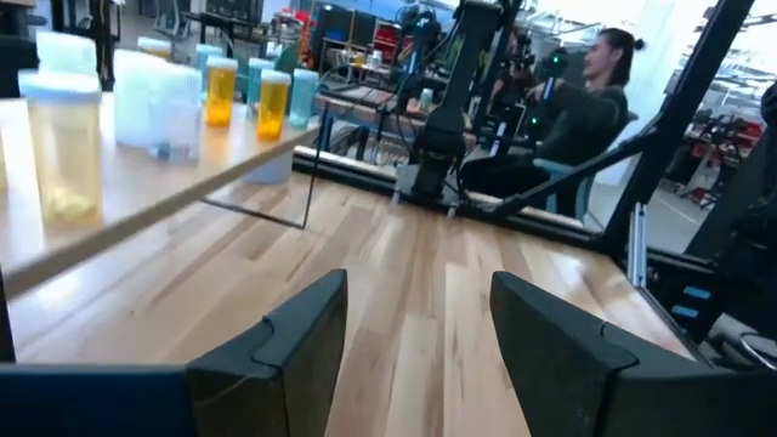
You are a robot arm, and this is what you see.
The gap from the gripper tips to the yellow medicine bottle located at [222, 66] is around 33.9 cm.
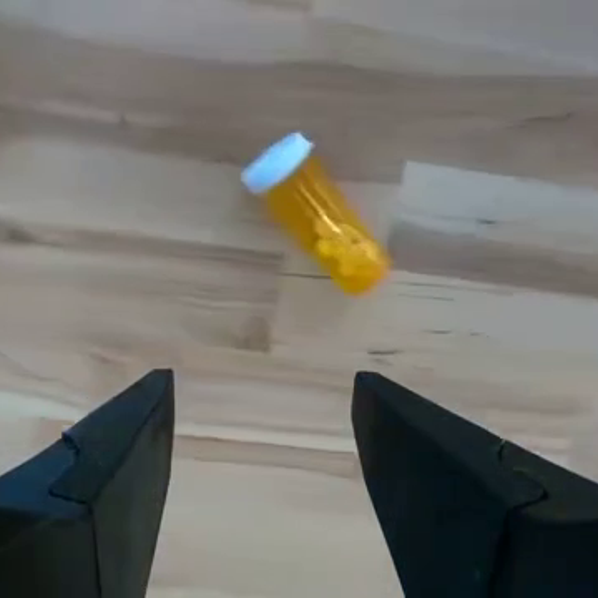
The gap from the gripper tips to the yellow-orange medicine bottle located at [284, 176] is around 11.1 cm.
